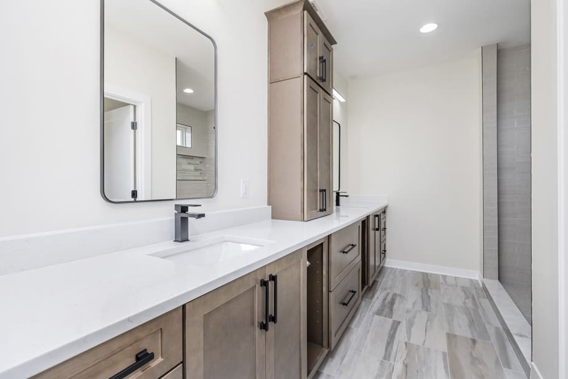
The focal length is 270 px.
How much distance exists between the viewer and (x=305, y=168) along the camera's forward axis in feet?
6.25

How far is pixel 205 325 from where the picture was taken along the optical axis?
0.72 m

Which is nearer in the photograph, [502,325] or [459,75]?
[502,325]

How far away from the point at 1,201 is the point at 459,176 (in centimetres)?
377

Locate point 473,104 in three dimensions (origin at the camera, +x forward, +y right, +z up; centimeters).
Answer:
(308, 220, 98)

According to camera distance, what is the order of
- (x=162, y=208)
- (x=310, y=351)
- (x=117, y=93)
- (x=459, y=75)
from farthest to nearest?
1. (x=459, y=75)
2. (x=310, y=351)
3. (x=162, y=208)
4. (x=117, y=93)

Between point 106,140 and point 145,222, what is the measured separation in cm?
36

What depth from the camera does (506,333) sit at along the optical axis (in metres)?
1.93

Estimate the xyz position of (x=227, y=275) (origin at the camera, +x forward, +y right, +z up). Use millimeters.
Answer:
(766, -164, -247)

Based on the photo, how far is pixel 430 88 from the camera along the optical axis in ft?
10.9

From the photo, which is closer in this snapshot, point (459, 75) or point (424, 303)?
point (424, 303)

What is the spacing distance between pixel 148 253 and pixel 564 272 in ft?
5.61

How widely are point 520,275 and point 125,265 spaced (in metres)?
3.63

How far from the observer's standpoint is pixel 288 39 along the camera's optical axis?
76.7 inches

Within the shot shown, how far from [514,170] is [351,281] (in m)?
2.27

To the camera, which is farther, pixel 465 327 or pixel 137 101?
pixel 465 327

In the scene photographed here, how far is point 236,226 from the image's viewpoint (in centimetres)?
164

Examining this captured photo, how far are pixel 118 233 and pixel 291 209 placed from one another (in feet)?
3.74

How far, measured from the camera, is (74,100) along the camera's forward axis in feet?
3.05

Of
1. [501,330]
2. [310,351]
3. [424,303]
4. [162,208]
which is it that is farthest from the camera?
[424,303]

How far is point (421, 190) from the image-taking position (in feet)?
11.0

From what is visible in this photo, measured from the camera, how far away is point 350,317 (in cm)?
201

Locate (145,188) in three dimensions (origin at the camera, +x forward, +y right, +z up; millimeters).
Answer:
(1172, -610, 5)
